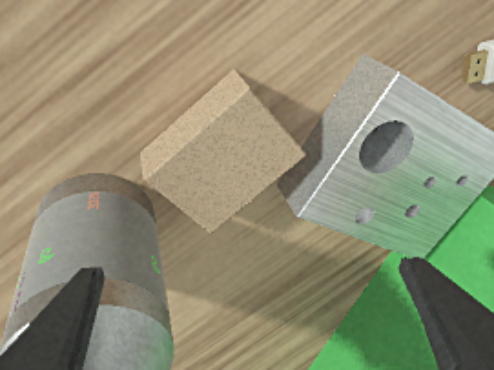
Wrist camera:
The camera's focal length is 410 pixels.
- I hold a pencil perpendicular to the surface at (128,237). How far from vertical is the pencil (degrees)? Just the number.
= 90
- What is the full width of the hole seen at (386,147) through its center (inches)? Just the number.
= 1
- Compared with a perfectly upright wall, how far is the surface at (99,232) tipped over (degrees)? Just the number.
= 0
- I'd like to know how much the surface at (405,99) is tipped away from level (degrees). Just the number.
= 0
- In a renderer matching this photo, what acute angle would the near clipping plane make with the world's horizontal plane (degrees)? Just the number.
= 36
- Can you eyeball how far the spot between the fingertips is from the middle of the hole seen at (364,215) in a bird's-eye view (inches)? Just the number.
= 3
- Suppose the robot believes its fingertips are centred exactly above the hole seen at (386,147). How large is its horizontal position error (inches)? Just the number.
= 3
